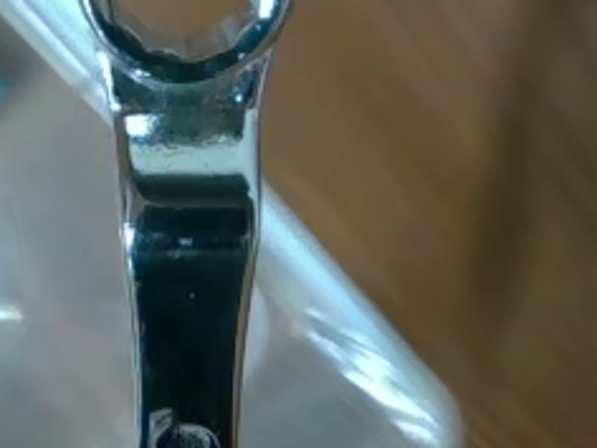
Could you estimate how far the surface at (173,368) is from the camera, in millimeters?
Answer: From the lens, the surface at (173,368) is about 80 millimeters away.
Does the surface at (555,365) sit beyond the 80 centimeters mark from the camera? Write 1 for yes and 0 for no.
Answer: 0
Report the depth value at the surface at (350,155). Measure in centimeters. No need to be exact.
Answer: Seen from the camera, the surface at (350,155) lies at a depth of 30 centimeters.
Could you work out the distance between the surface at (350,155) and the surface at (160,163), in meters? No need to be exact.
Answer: The vector from the surface at (350,155) to the surface at (160,163) has a length of 0.23 meters.
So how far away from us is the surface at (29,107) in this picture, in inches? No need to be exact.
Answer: The surface at (29,107) lies at roughly 11 inches from the camera.
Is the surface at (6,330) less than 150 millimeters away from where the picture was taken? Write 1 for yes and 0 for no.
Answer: 0
